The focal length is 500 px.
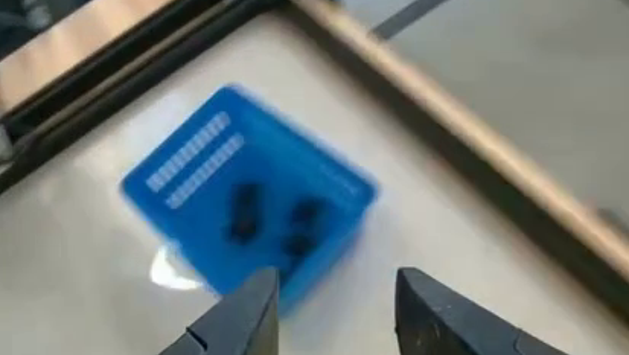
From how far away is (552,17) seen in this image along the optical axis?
149.6 centimetres

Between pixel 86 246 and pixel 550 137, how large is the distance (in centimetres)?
119.4

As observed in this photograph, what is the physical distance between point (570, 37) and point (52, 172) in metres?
1.436

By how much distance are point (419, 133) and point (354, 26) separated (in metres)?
0.132

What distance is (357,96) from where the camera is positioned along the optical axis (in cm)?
41.9

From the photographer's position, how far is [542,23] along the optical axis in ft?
4.896

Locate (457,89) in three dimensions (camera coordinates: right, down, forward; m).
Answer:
(0.405, -0.248, 1.434)

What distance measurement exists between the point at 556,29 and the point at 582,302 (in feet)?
4.545

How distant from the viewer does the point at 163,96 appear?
475mm

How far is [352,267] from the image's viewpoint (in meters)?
0.340

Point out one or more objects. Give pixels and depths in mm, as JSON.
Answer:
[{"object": "blue basket", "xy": [250, 203], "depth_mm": 381}]

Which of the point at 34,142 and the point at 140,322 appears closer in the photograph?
the point at 140,322

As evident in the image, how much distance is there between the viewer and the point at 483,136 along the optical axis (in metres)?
0.358

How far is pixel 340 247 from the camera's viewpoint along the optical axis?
320mm

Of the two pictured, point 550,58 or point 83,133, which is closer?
point 83,133

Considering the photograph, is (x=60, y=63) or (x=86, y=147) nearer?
(x=86, y=147)

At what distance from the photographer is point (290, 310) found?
33.3cm

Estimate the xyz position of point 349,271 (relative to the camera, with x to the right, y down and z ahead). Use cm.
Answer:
(2.4, 6.5, 33.9)
